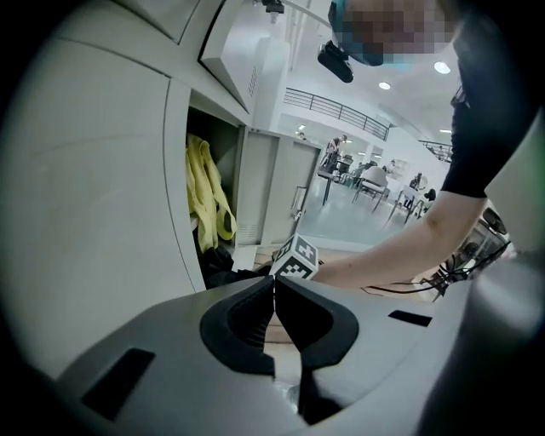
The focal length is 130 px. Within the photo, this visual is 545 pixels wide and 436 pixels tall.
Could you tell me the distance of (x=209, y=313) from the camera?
0.055 m

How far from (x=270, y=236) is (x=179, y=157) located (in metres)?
0.432

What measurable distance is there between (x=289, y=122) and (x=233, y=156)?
18.660 feet

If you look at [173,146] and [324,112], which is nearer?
[173,146]

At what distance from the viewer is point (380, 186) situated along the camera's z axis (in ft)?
5.824

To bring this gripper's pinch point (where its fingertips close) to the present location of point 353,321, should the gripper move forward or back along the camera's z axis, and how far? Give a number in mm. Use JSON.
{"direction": "back", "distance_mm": 63}

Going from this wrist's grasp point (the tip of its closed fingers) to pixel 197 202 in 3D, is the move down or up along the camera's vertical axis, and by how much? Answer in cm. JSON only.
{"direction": "up", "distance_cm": 8.5}

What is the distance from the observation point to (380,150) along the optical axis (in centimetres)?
448.1

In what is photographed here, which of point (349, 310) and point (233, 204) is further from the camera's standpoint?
point (233, 204)

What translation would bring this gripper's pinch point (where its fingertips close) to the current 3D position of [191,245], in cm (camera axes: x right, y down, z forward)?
(-11.6, -1.6, 4.1)

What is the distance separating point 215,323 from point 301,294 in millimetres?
54

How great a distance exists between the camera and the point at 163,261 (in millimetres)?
97

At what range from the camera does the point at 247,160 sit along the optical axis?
34.3 cm

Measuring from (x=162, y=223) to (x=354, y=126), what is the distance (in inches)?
271.56

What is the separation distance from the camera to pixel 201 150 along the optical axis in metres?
0.279

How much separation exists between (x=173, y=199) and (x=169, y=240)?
40mm

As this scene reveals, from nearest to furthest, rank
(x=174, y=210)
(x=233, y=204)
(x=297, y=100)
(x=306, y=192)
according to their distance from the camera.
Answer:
(x=174, y=210) < (x=233, y=204) < (x=306, y=192) < (x=297, y=100)

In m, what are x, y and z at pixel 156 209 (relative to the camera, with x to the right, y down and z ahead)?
(-0.095, -0.006, 0.083)

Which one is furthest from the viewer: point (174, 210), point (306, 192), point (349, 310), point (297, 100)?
point (297, 100)

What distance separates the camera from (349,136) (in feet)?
14.906

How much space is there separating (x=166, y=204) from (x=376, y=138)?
24.185 ft

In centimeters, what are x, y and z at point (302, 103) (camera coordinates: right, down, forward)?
(121.3, -464.7, 416.3)

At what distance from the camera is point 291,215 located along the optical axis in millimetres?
484

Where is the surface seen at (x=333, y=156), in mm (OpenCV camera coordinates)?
(1770, -1789, 3363)

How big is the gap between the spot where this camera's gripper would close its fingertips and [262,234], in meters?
0.380

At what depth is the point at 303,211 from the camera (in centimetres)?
48.9

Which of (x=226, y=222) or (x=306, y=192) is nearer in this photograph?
(x=226, y=222)
